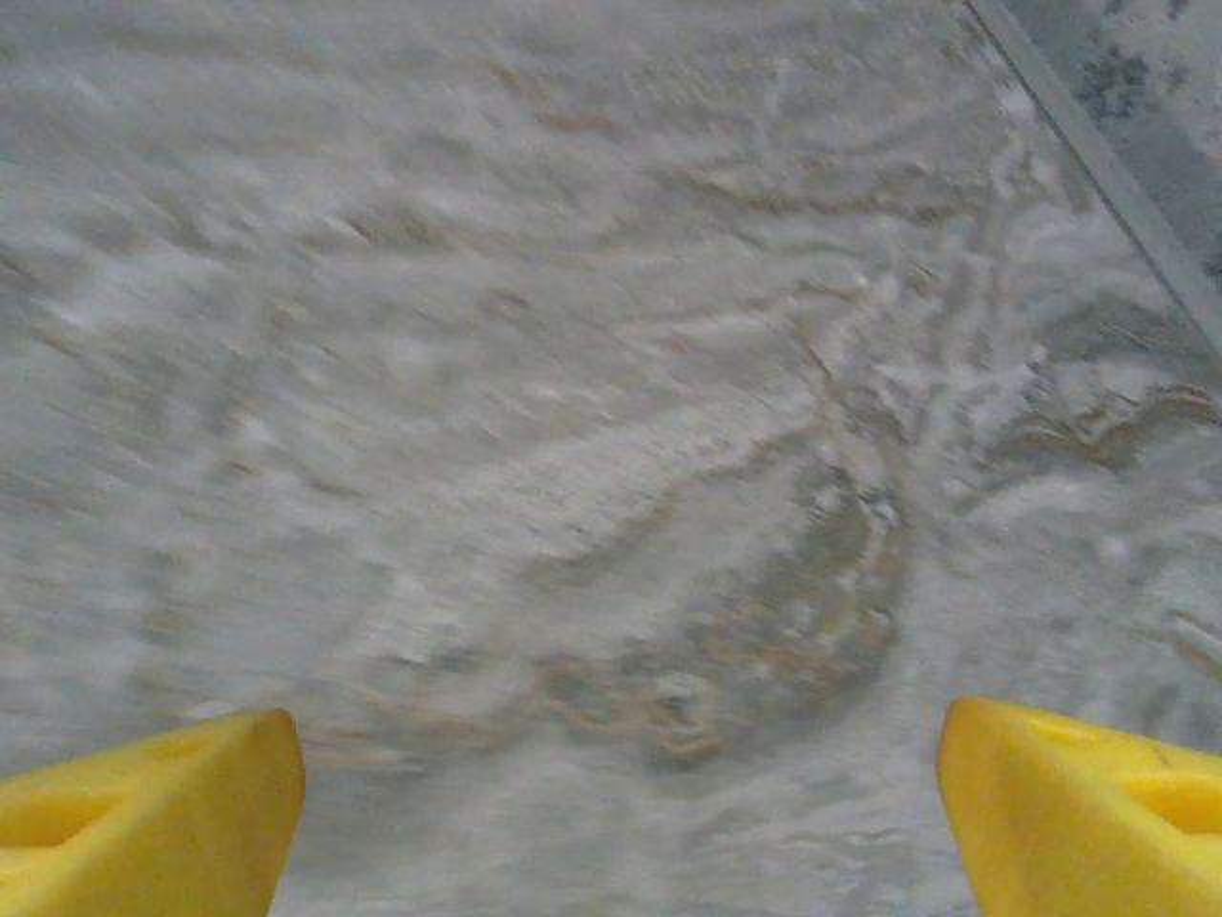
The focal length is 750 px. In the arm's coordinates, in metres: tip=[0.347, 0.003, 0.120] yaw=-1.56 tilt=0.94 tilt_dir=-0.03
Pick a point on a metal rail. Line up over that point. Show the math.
Metal rail: pixel (1098, 142)
Spot straight below the gripper: (605, 802)
Offset right in the picture ≈ 0.231 m
Offset up in the picture ≈ 0.273 m
Picture right, in the arm's axes = (cos(yaw), sin(yaw)) = (cos(-1.56), sin(-1.56)) = (0.011, -1.000)
Picture up, in the arm's axes = (-sin(yaw), cos(yaw)) = (1.000, 0.011)
Move = offset right * picture right + offset up * picture up = 0.231 * (0.011, -1.000) + 0.273 * (1.000, 0.011) = (0.276, -0.228) m
Target = tip + move = (0.347, 0.003) + (0.276, -0.228) = (0.623, -0.225) m
Length of the move = sqrt(0.276^2 + (-0.228)^2) = 0.358 m
Lined up before the move (within 0.02 m)? 0.358 >= 0.02, so no
